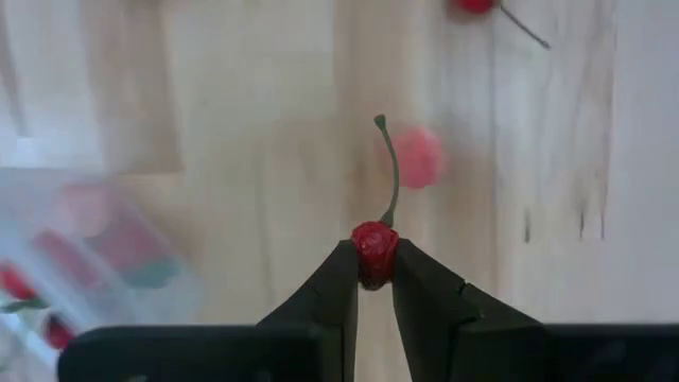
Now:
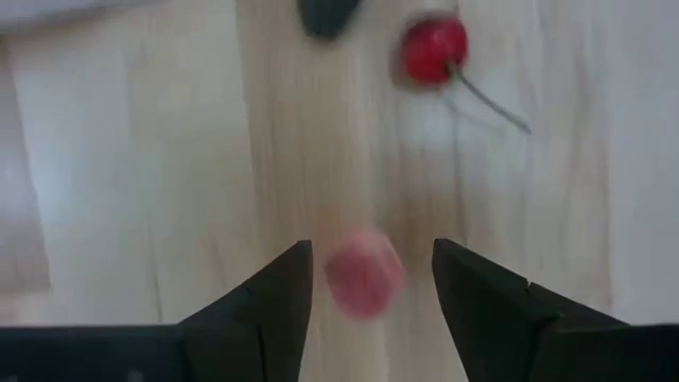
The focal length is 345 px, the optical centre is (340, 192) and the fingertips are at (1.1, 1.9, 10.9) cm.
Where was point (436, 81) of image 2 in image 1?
[481, 11]
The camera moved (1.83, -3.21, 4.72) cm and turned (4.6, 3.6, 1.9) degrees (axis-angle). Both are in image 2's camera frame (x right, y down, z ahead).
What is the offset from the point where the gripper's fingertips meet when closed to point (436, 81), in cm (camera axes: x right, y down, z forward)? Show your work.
Same point in image 1: (481, 11)
Lens distortion: small
With the camera's turn undone = (481, 11) rotated by (-4.6, -3.6, -1.9) degrees = (446, 45)
Disparity in y = 45 - 81 = -36 px
Pixels from centre = 45 - 192 = -147 px
Depth = (focal length * move down - pixels from centre * move ahead) / disparity = (345 * (-3.21) - (-147) * 4.72) / (-36) = (-1107.45 - (-693.84)) / (-36) = -413.61 / (-36) = 11.5 cm
Right of the camera = (x - centre x) * depth / focal length = (436 - 340) * 11.5 / 345 = 3.2 cm
Down from the camera = (y - centre y) * depth / focal length = (81 - 192) * 11.5 / 345 = -3.7 cm
From the fingertips = (right, down, depth) - fingertips = (3.2, -3.7, 11.5) - (1.1, 1.9, 10.9) = (2.1, -5.6, 0.6) cm
Would closing now pinch that exact spot? no
